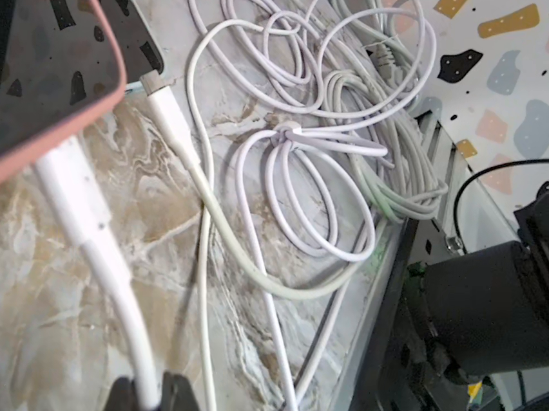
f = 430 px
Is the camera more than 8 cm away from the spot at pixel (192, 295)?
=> yes
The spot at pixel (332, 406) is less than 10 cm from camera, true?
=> no
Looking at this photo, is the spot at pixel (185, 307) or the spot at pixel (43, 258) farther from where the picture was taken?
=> the spot at pixel (185, 307)
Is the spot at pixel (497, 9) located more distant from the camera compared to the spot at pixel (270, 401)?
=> yes
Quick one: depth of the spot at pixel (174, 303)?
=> approx. 17.1 cm
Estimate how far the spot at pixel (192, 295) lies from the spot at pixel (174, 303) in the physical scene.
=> approx. 1.0 cm
